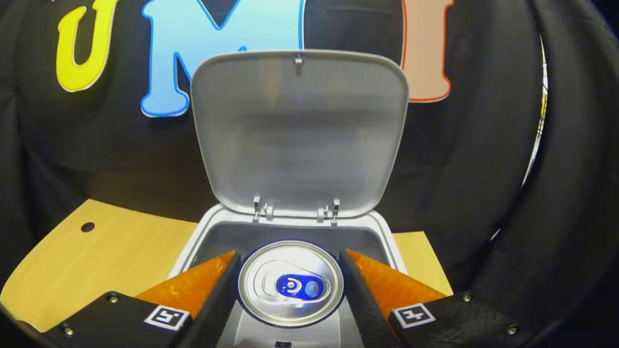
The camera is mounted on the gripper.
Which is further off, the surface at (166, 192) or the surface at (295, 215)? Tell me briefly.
The surface at (166, 192) sits farther back.
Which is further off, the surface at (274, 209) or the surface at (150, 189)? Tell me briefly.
The surface at (150, 189) sits farther back.
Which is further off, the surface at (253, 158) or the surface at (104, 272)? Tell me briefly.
The surface at (104, 272) sits farther back.
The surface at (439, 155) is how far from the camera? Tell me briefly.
About 0.440 metres from the camera.
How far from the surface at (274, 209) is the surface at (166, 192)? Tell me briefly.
Around 0.356 metres.
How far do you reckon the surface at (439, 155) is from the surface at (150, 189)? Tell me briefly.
I'd say 0.660 metres.
